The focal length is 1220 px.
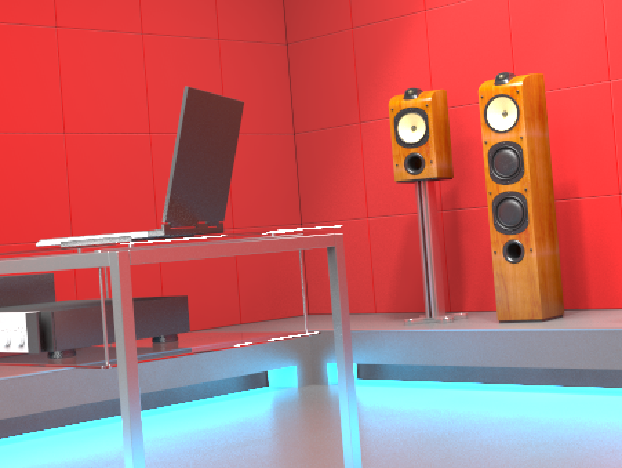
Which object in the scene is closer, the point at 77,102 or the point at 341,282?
the point at 341,282

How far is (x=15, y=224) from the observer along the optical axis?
550 centimetres

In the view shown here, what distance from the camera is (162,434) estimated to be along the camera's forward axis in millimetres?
4498

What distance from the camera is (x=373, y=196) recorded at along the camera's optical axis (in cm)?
637

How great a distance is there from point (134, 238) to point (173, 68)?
3.96m

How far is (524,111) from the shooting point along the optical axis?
504 centimetres

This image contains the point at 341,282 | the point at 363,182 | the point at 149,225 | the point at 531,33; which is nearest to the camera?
the point at 341,282

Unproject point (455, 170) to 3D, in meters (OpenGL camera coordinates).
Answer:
(0.71, 0.31, -5.98)

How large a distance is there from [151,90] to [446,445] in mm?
2924

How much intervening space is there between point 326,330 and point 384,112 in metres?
1.33

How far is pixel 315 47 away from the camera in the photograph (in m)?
6.61

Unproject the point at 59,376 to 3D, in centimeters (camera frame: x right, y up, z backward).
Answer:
(-96, -54, -469)

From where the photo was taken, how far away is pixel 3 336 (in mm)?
2387

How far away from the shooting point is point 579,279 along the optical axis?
18.1 ft

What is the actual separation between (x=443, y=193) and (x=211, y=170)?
11.9 feet

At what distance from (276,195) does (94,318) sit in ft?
14.0

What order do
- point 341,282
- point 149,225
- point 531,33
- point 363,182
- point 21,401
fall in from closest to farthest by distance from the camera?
point 341,282, point 21,401, point 531,33, point 149,225, point 363,182

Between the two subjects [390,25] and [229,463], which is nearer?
[229,463]

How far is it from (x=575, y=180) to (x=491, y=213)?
1.90 feet

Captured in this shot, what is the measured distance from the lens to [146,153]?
19.8 feet

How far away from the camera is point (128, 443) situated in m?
2.06

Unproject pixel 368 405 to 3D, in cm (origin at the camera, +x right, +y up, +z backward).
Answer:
(23, -67, -482)

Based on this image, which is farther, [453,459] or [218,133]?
[453,459]
